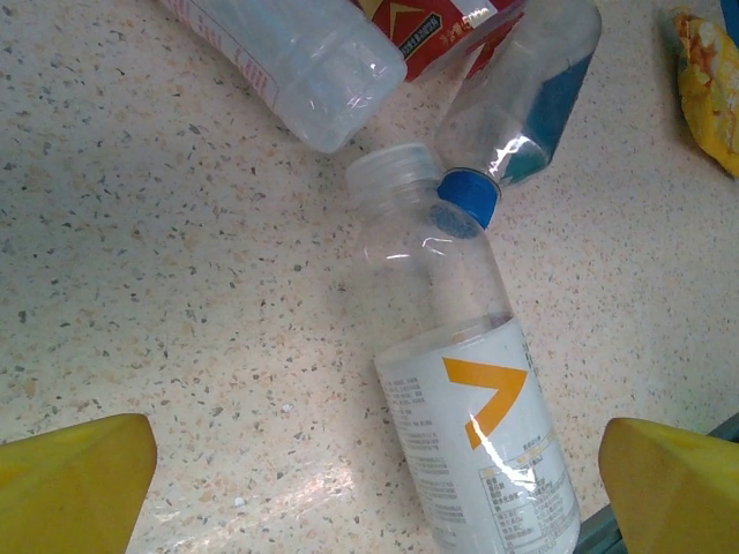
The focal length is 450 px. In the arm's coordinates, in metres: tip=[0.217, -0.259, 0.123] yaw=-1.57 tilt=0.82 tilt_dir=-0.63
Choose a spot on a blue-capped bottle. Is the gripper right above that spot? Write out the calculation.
Blue-capped bottle: at (501, 129)
Going straight down, the gripper lands at: (235, 395)
Error right in the picture ≈ 0.107 m
Error up in the picture ≈ 0.124 m
Picture right, in the arm's axes = (cos(yaw), sin(yaw)) = (cos(-1.57), sin(-1.57)) = (0.001, -1.000)
Picture up, in the arm's axes = (-sin(yaw), cos(yaw)) = (1.000, 0.001)
Move = error right · picture right + error up · picture up = 0.107 · (0.001, -1.000) + 0.124 · (1.000, 0.001) = (0.124, -0.107) m
Goal = tip + move = (0.217, -0.259) + (0.124, -0.107) = (0.341, -0.366) m
Length of the move = √(0.124² + (-0.107)²) = 0.164 m
Lined up (within 0.02 m)? 0.164 ≥ 0.02, so no
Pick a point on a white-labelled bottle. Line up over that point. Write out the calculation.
White-labelled bottle: at (453, 360)
Going straight down, the gripper lands at: (235, 395)
Error right in the picture ≈ 0.065 m
Error up in the picture ≈ 0.015 m
Picture right, in the arm's axes = (cos(yaw), sin(yaw)) = (cos(-1.57), sin(-1.57)) = (0.001, -1.000)
Picture up, in the arm's axes = (-sin(yaw), cos(yaw)) = (1.000, 0.001)
Move = error right · picture right + error up · picture up = 0.065 · (0.001, -1.000) + 0.015 · (1.000, 0.001) = (0.015, -0.065) m
Goal = tip + move = (0.217, -0.259) + (0.015, -0.065) = (0.232, -0.324) m
Length of the move = √(0.015² + (-0.065)²) = 0.067 m
Lined up before the move (within 0.02 m)? 0.067 ≥ 0.02, so no
